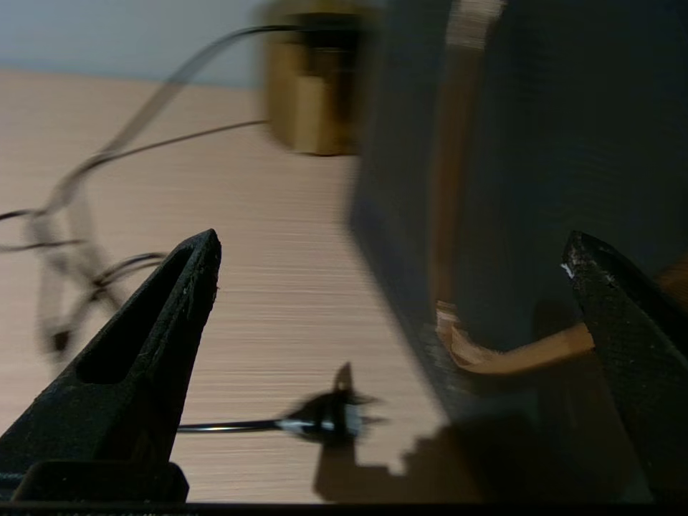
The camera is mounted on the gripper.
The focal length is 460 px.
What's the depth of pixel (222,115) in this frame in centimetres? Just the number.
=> 49.1
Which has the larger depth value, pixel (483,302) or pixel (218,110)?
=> pixel (218,110)
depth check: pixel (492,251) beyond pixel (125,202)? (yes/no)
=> No
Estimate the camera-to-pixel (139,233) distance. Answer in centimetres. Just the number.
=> 36.6
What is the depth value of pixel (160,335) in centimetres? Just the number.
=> 8.4
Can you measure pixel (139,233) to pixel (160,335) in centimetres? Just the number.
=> 31.1
